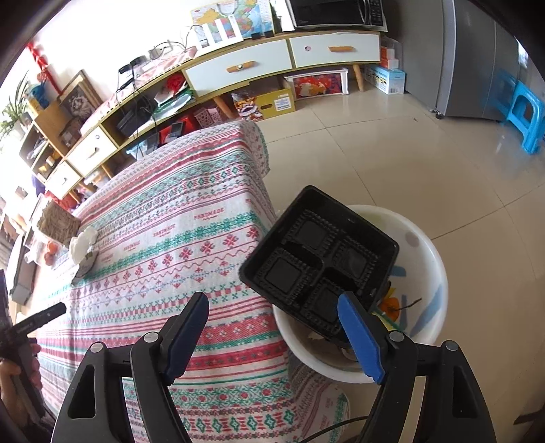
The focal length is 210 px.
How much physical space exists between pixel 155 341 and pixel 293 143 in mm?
830

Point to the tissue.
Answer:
(83, 244)

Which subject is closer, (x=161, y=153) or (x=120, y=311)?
(x=120, y=311)

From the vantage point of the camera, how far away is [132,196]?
330 millimetres

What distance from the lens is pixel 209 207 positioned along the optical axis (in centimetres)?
26.6

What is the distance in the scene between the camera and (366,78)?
0.952 meters

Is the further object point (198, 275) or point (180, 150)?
point (180, 150)

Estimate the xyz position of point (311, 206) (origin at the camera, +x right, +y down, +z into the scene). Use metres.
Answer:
(0.035, -0.031, 0.196)

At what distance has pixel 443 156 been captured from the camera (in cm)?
58.9

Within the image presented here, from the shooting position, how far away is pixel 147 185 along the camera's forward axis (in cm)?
32.8

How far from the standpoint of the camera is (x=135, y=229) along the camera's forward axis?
0.283 metres

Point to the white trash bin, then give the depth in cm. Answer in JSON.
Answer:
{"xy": [429, 259], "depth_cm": 18.5}

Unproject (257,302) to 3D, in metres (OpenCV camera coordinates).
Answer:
(-0.015, 0.059, 0.194)

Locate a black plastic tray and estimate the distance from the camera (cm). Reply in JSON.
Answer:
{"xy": [320, 266], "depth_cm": 17.7}

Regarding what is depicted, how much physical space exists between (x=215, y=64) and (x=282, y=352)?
104.8cm

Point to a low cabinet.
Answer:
(283, 58)

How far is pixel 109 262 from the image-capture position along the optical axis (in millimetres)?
269

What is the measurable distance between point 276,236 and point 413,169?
27.03 inches

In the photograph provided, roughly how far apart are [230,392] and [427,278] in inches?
9.47

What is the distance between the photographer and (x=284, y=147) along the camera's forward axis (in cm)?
76.8

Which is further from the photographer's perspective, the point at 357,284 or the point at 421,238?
the point at 421,238
